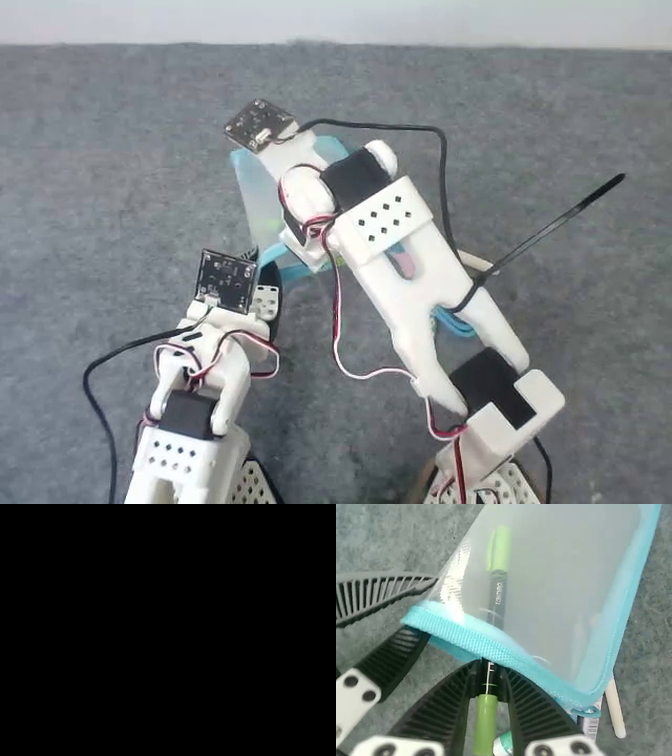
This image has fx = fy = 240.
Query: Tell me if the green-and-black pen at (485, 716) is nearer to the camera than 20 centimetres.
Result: Yes.
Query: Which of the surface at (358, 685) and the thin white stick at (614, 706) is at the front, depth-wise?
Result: surface at (358, 685)
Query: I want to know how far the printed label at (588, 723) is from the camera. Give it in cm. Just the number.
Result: 24.4
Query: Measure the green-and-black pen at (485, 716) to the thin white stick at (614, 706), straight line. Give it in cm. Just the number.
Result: 18.1
